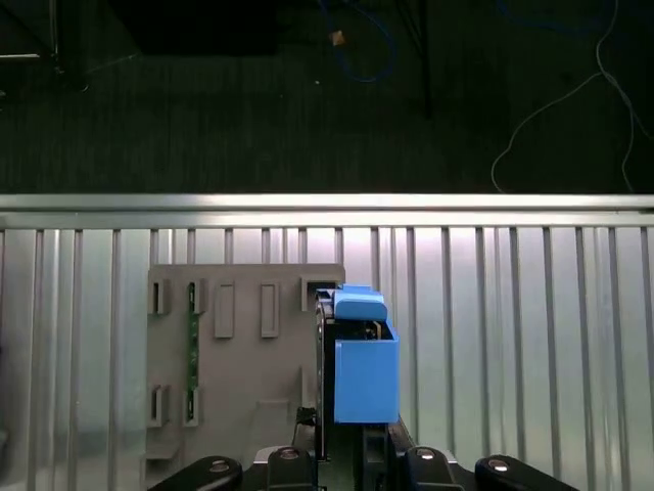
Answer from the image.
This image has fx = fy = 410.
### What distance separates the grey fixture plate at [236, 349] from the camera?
The camera is separated from the grey fixture plate at [236, 349] by 41.9 cm.

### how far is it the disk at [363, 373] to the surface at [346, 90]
The surface at [346, 90] lies at a distance from the disk at [363, 373] of about 126.9 cm.

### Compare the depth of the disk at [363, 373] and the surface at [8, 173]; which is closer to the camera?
Out of the disk at [363, 373] and the surface at [8, 173], closest to the camera is the disk at [363, 373].

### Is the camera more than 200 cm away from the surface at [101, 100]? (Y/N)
N

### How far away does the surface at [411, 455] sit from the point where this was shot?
In this image, the depth of the surface at [411, 455] is roughly 10.9 cm.

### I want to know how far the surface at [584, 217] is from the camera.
The surface at [584, 217] lies at roughly 46.1 cm from the camera.

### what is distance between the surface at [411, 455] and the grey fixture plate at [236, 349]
The surface at [411, 455] and the grey fixture plate at [236, 349] are 33.4 cm apart.

